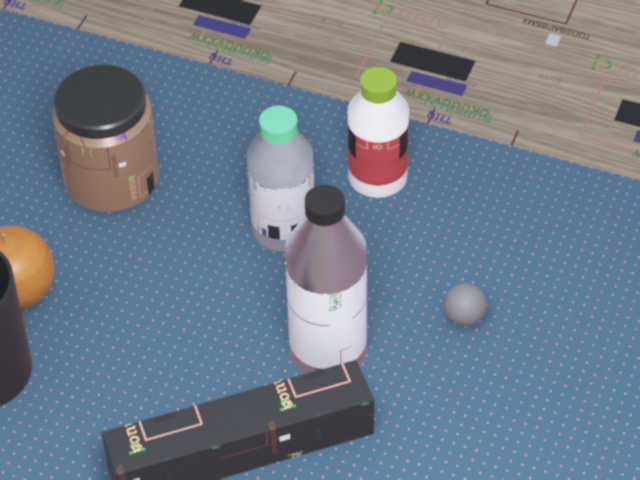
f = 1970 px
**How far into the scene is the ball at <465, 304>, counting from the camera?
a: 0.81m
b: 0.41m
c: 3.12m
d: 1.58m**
d: 1.58m

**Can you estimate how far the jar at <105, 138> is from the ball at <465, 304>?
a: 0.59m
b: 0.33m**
b: 0.33m

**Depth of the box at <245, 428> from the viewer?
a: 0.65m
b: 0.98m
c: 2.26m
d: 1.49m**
d: 1.49m

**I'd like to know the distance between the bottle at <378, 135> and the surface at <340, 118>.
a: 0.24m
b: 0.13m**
b: 0.13m

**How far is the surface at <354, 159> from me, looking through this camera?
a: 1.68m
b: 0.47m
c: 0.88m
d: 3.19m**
a: 1.68m

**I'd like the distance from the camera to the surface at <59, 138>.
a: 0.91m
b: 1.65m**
b: 1.65m

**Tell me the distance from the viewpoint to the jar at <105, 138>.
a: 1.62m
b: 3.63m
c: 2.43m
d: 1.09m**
a: 1.62m

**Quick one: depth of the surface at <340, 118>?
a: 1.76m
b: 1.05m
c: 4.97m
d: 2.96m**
a: 1.76m

